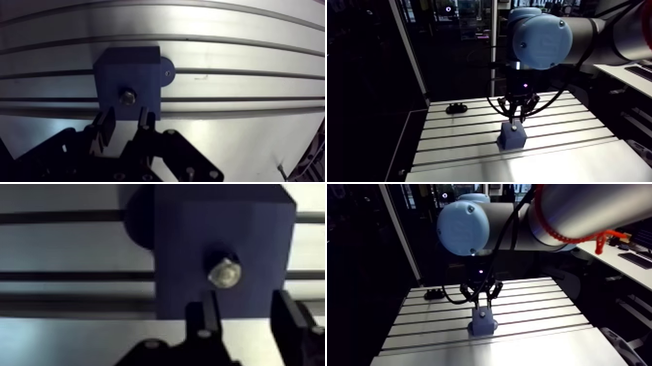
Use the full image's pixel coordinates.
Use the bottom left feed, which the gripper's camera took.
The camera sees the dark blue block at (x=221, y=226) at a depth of 194 mm.
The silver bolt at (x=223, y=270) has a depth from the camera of 200 mm.
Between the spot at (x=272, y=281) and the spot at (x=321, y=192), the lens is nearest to the spot at (x=272, y=281).
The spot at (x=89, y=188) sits 256 mm from the camera.
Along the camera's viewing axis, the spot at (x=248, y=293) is 214 mm out.
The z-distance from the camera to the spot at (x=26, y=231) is 273 mm.
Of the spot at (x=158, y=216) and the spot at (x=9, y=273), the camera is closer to the spot at (x=158, y=216).
